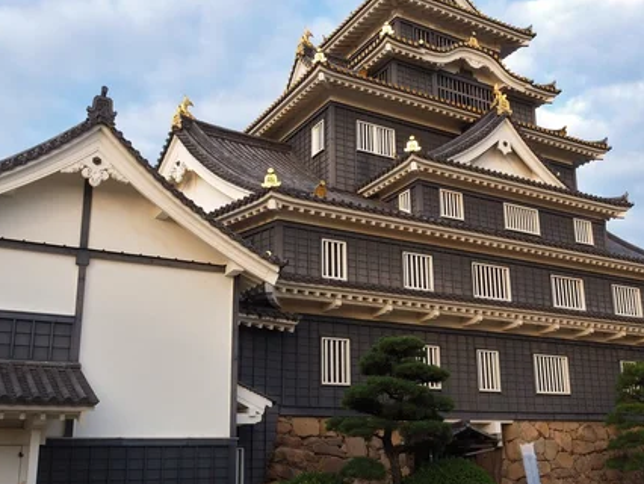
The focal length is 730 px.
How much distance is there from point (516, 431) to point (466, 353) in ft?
10.1

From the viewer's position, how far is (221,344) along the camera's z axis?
48.4ft

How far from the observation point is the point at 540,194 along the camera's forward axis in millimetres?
26375

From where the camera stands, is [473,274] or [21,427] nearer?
[21,427]

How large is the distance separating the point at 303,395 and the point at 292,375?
0.60 metres

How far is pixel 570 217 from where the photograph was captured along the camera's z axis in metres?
27.7

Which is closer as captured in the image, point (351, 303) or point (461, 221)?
point (351, 303)

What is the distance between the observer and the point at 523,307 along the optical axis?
22990 mm

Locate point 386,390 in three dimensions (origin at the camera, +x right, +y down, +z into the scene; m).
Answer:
(1.36, 3.14, 15.27)

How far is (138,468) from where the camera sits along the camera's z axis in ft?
43.8

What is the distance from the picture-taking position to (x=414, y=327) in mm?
21925

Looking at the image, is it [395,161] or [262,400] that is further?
[395,161]

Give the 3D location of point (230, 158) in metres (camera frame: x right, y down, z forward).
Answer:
(-3.23, -2.98, 26.32)

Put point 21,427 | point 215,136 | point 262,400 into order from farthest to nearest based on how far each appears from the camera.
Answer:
1. point 215,136
2. point 262,400
3. point 21,427

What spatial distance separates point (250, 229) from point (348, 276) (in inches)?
126

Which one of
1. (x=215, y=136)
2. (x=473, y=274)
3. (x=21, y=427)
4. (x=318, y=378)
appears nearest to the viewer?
(x=21, y=427)

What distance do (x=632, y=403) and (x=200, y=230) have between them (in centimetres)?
1554

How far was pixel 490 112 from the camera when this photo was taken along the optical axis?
90.6ft

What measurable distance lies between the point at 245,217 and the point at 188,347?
7350 mm

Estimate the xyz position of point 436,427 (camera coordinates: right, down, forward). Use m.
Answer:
(2.39, 3.87, 15.06)

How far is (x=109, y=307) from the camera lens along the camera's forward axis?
1386cm

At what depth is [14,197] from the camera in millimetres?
13653

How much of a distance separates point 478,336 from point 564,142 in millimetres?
11669
